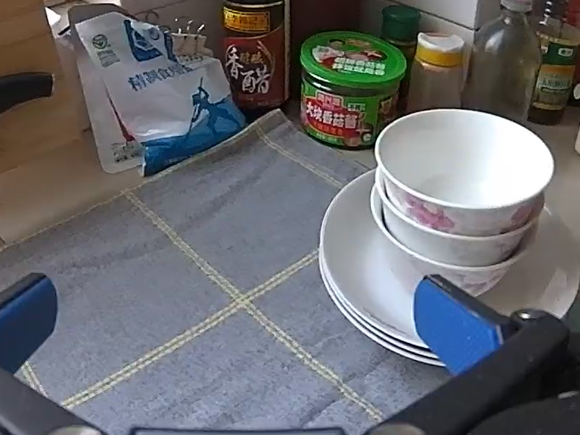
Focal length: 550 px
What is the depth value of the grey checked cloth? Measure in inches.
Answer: 14.2
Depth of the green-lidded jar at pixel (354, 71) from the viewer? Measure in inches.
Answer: 19.4
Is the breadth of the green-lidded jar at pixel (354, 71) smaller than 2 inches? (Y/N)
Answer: N
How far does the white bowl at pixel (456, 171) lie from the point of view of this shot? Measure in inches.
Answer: 13.5
